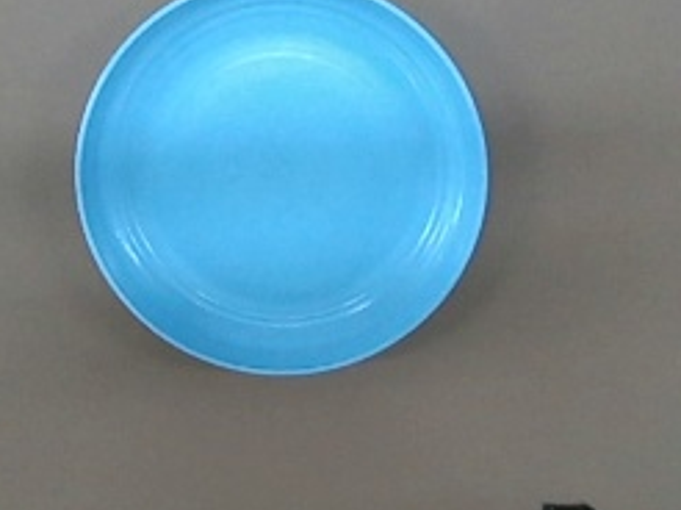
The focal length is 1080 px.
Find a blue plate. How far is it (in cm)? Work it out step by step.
Position in the image: (280, 153)
Opposite edges: (76, 173), (485, 173)
Size in the image = 485 - 76 = 409 px
Real size ≈ 19.7 cm
Depth = focal length · real size / size in the image = 1080 · 19.7 / 409 = 52.0 cm
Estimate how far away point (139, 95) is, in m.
0.523
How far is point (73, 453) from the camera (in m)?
0.567
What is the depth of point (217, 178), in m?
0.536
